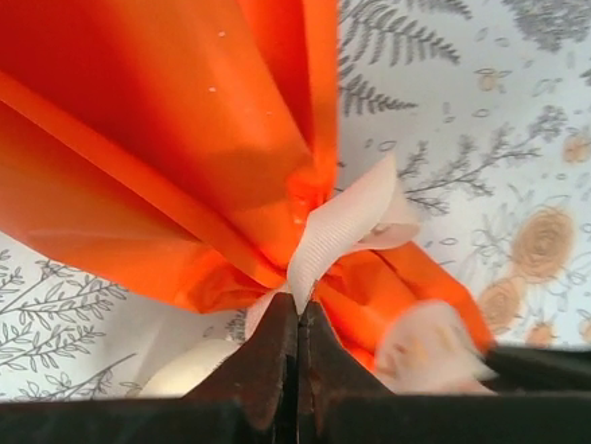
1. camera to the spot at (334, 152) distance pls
175 mm
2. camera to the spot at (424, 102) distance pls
240 mm
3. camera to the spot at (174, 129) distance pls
141 mm
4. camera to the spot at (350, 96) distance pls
229 mm
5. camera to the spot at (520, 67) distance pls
253 mm
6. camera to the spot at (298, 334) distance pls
113 mm
